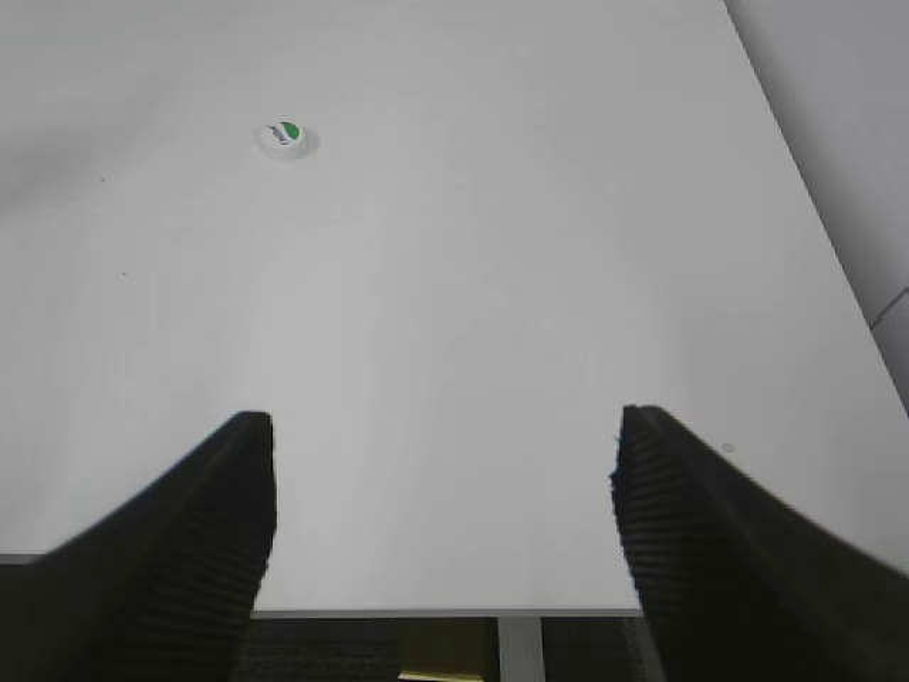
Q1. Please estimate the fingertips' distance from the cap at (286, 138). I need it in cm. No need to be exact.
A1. 41 cm

